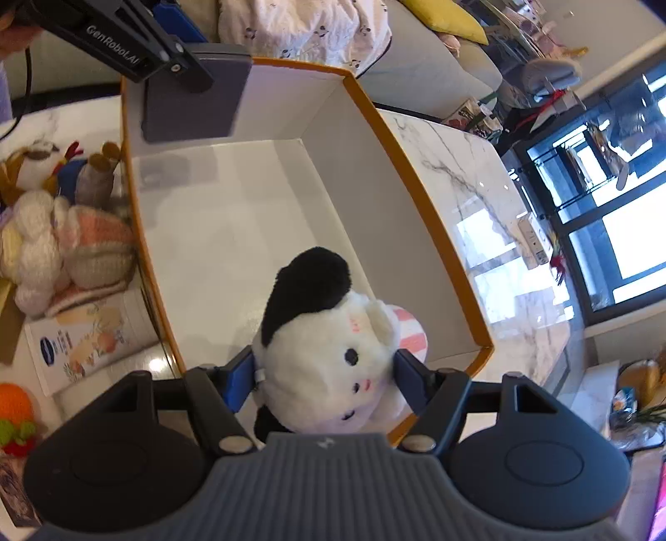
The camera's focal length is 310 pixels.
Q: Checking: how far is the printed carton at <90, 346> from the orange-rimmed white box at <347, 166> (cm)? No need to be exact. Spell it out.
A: Twenty-nine centimetres
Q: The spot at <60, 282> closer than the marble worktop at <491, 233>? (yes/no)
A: Yes
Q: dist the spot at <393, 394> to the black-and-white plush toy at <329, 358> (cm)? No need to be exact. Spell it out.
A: Four centimetres
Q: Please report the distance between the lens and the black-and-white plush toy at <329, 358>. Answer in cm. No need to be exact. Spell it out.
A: Eleven centimetres
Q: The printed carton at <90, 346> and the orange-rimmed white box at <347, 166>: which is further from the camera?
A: The orange-rimmed white box
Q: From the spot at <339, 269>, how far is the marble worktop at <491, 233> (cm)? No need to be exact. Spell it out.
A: Fifty-one centimetres
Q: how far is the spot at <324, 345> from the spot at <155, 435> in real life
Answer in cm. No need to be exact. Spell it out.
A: Seven centimetres
